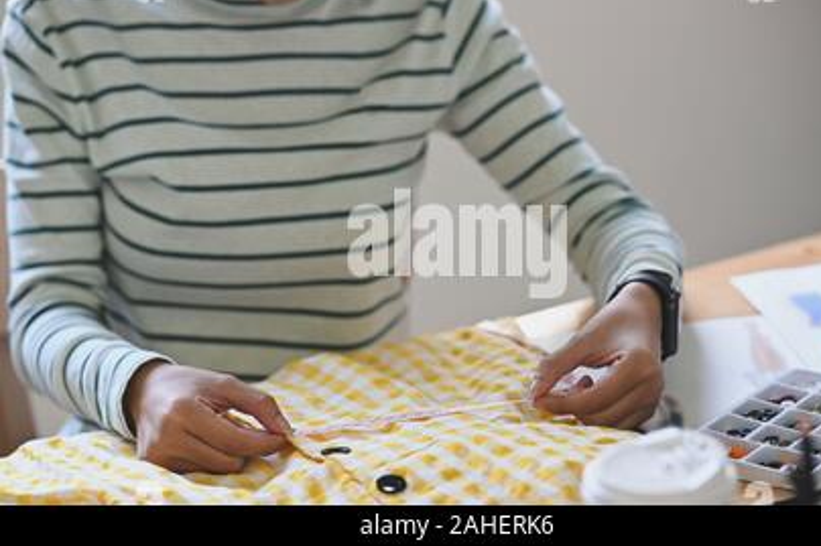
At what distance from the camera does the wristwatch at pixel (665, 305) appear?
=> 131.7 centimeters.
